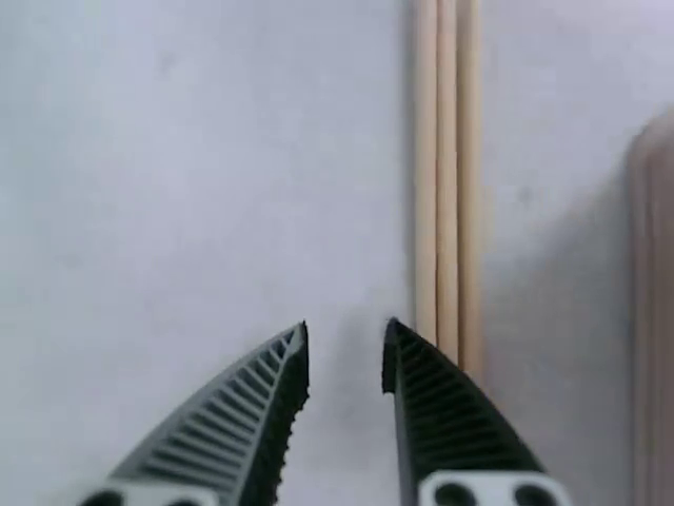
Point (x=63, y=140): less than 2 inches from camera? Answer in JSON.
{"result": false}

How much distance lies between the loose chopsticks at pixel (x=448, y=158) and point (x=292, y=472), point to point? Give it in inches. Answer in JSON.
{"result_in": 4.2}

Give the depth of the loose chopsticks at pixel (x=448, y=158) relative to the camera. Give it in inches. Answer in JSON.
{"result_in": 5.4}

